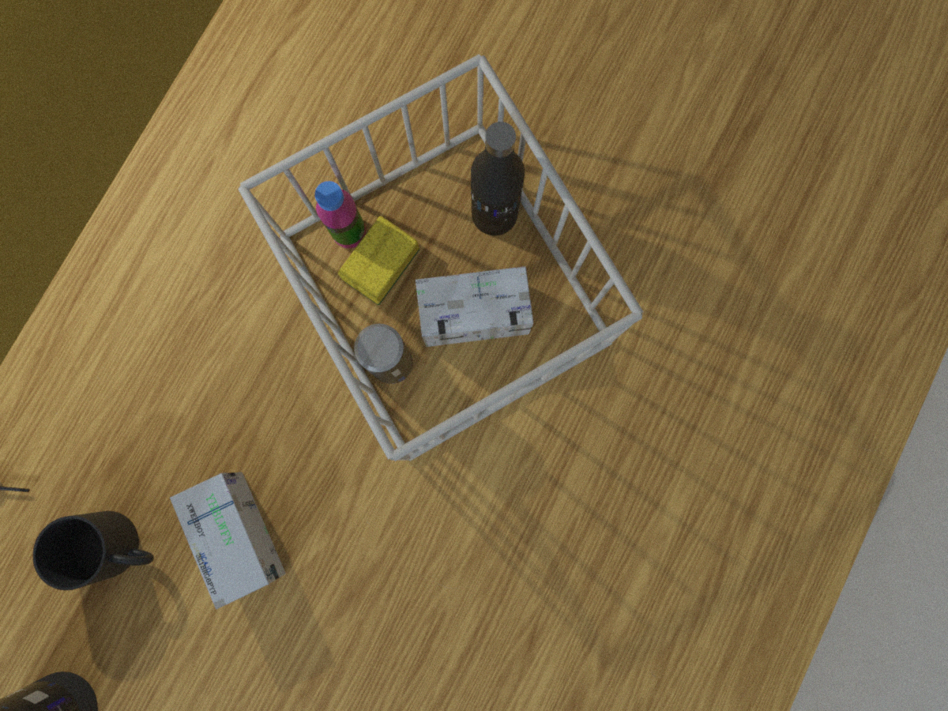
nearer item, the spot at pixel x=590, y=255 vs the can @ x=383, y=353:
the can @ x=383, y=353
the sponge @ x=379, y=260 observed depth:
0.91 m
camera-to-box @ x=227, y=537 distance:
0.83 m
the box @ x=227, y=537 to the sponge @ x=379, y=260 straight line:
0.37 m
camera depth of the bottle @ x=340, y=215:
0.85 m
